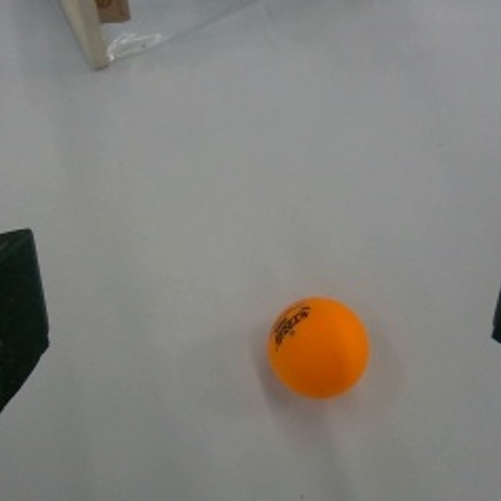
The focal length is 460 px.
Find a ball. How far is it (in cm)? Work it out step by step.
Pixel: (318, 346)
Endpoints: (268, 348), (369, 348)
Size in the image = 369 - 268 = 101 px
True size ≈ 3.9 cm
Distance = focal length · true size / size in the image = 460 · 3.9 / 101 = 17.8 cm
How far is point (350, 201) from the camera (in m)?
0.24
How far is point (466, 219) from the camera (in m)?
0.23
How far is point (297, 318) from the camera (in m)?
0.17
